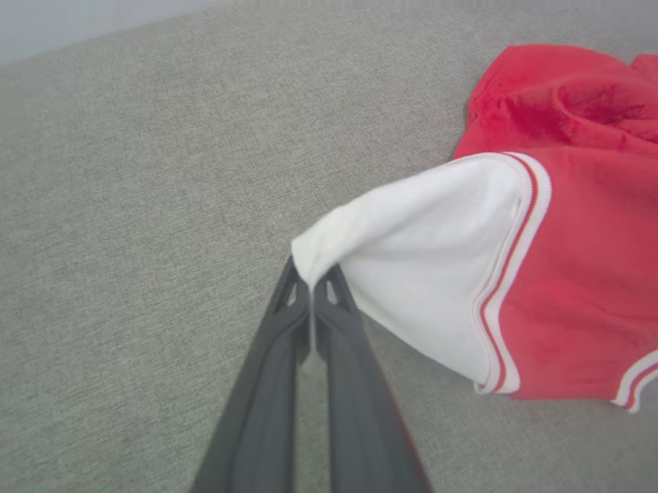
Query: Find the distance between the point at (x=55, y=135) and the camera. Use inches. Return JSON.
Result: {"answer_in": 8.8}
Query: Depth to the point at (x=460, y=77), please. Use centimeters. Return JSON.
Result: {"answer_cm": 25.5}
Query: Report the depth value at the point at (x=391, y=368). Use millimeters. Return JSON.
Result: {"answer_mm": 172}
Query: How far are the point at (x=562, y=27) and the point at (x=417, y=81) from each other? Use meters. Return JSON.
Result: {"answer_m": 0.176}
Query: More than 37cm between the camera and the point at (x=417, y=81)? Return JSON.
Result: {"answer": false}
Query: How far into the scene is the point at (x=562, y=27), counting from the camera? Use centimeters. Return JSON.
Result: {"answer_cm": 29.7}
